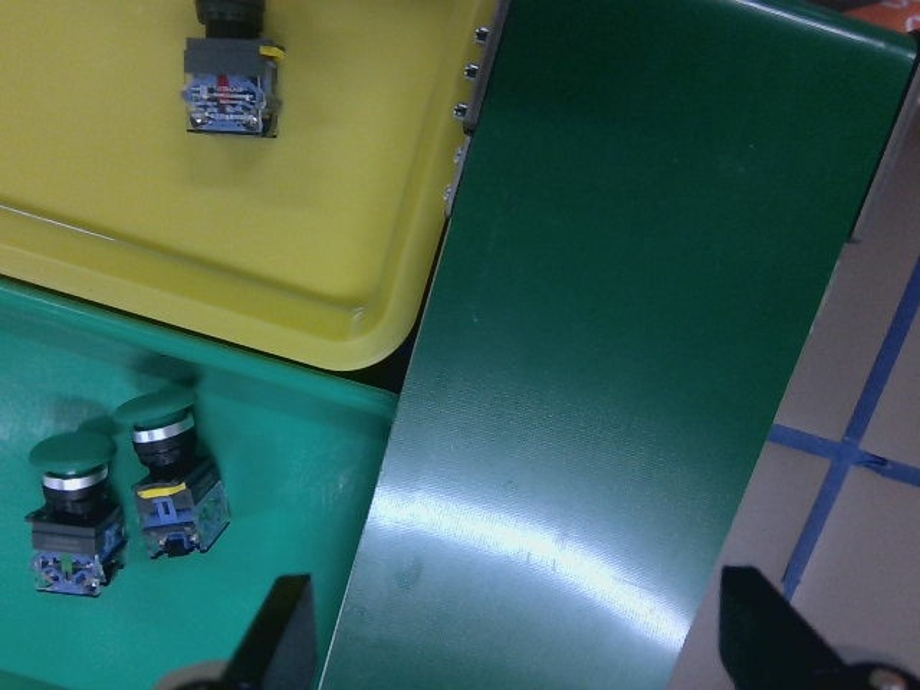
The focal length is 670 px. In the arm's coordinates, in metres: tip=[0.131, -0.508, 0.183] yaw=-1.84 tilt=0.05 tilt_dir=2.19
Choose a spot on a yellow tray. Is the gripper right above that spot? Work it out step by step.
Yellow tray: at (289, 245)
Where the gripper would land: (501, 442)
Offset right in the picture ~ -0.102 m
Offset up in the picture ~ 0.083 m
Picture right, in the arm's axes = (cos(yaw), sin(yaw)) = (cos(-1.84), sin(-1.84)) = (-0.266, -0.964)
Picture up, in the arm's axes = (-sin(yaw), cos(yaw)) = (0.964, -0.266)
Move = offset right * picture right + offset up * picture up = -0.102 * (-0.266, -0.964) + 0.083 * (0.964, -0.266) = (0.107, 0.076) m
New position = tip + move = (0.131, -0.508) + (0.107, 0.076) = (0.238, -0.432) m
Distance to move = sqrt(0.107**2 + 0.076**2) = 0.131 m
Lined up (within 0.02 m)? 0.131 >= 0.02, so no
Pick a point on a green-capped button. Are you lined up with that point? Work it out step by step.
Green-capped button: at (72, 453)
Where the gripper would land: (501, 442)
Offset right in the picture ~ -0.209 m
Offset up in the picture ~ -0.015 m
Picture right, in the arm's axes = (cos(yaw), sin(yaw)) = (cos(-1.84), sin(-1.84)) = (-0.266, -0.964)
Picture up, in the arm's axes = (-sin(yaw), cos(yaw)) = (0.964, -0.266)
Move = offset right * picture right + offset up * picture up = -0.209 * (-0.266, -0.964) + (-0.015) * (0.964, -0.266) = (0.041, 0.205) m
New position = tip + move = (0.131, -0.508) + (0.041, 0.205) = (0.172, -0.303) m
Distance to move = sqrt(0.041**2 + 0.205**2) = 0.209 m
Lined up (within 0.02 m)? 0.209 >= 0.02, so no
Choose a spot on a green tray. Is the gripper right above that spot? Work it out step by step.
Green tray: at (295, 434)
Where the gripper would land: (501, 442)
Offset right in the picture ~ -0.106 m
Offset up in the picture ~ -0.015 m
Picture right, in the arm's axes = (cos(yaw), sin(yaw)) = (cos(-1.84), sin(-1.84)) = (-0.266, -0.964)
Picture up, in the arm's axes = (-sin(yaw), cos(yaw)) = (0.964, -0.266)
Move = offset right * picture right + offset up * picture up = -0.106 * (-0.266, -0.964) + (-0.015) * (0.964, -0.266) = (0.014, 0.106) m
New position = tip + move = (0.131, -0.508) + (0.014, 0.106) = (0.145, -0.402) m
Distance to move = sqrt(0.014**2 + 0.106**2) = 0.107 m
Lined up (within 0.02 m)? 0.107 >= 0.02, so no
